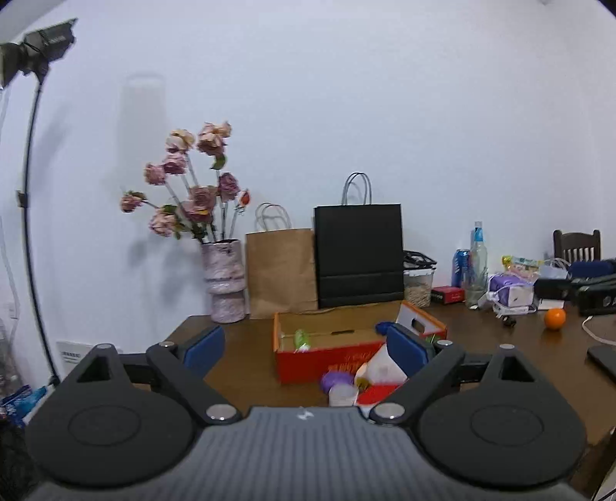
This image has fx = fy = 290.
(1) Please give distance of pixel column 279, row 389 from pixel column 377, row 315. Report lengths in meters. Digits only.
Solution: 0.348
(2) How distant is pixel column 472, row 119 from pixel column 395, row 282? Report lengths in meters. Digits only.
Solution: 0.710
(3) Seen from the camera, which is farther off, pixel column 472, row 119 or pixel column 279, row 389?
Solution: pixel column 472, row 119
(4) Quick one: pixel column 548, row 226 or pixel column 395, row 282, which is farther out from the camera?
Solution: pixel column 548, row 226
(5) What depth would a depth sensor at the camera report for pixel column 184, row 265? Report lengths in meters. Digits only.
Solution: 0.900
